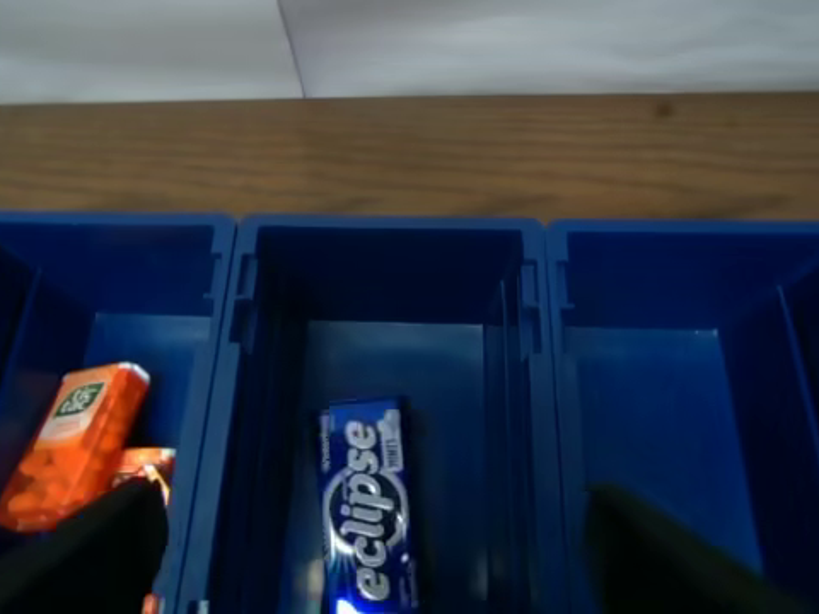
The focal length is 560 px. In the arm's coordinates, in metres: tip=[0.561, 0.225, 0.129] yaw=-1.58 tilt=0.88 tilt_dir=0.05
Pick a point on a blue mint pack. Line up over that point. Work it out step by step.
Blue mint pack: pixel (365, 505)
Where the gripper would land: (401, 510)
Error right in the image ≈ -0.012 m
Error up in the image ≈ 0.002 m
Image right, in the arm's axes = (cos(yaw), sin(yaw)) = (cos(-1.58), sin(-1.58)) = (-0.009, -1.000)
Image up, in the arm's axes = (-sin(yaw), cos(yaw)) = (1.000, -0.009)
Move = error right × image right + error up × image up = -0.012 × (-0.009, -1.000) + 0.002 × (1.000, -0.009) = (0.002, 0.012) m
Goal = tip + move = (0.561, 0.225) + (0.002, 0.012) = (0.563, 0.237) m
Distance to move = √(0.002² + 0.012²) = 0.012 m
Lined up before moving (within 0.02 m)? 0.012 < 0.02, so yes
